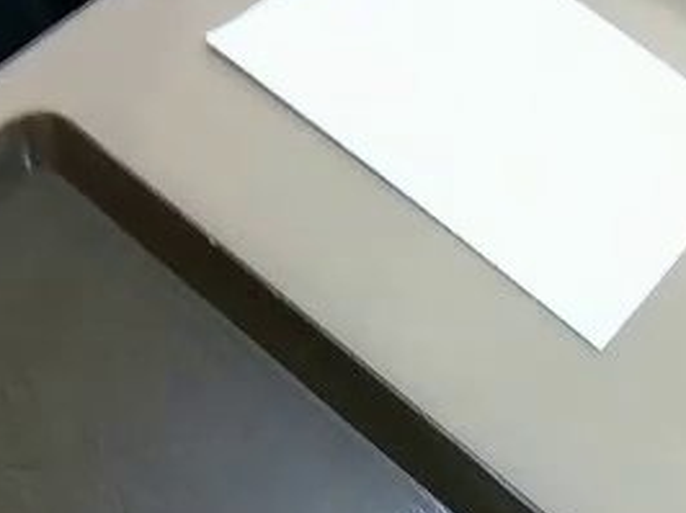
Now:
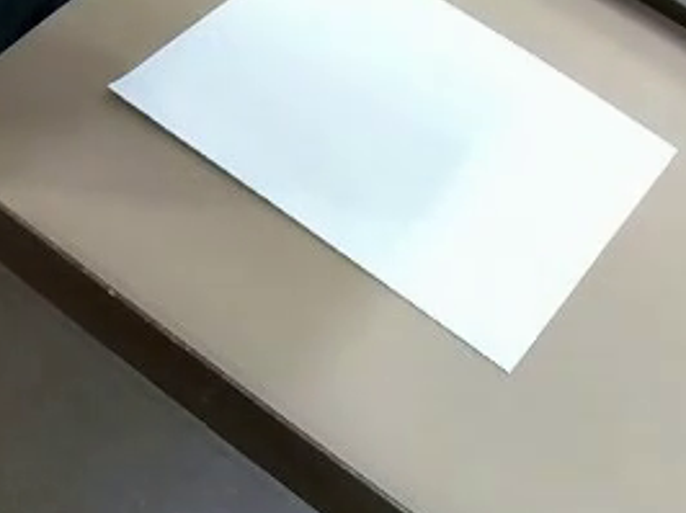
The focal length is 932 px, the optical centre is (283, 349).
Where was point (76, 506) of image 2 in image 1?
[164, 454]
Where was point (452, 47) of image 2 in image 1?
[551, 27]
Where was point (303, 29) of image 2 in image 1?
out of view
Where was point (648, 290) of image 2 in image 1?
out of view
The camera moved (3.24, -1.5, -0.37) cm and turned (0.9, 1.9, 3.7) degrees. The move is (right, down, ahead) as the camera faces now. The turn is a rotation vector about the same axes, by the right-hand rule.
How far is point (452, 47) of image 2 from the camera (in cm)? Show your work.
Match in image 1: (551, 27)
Lens distortion: too large to triangulate
Depth by eye: about 58.8 cm
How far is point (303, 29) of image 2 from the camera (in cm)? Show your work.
Match in image 1: out of view, so can't triangulate
Depth by eye: about 58.7 cm
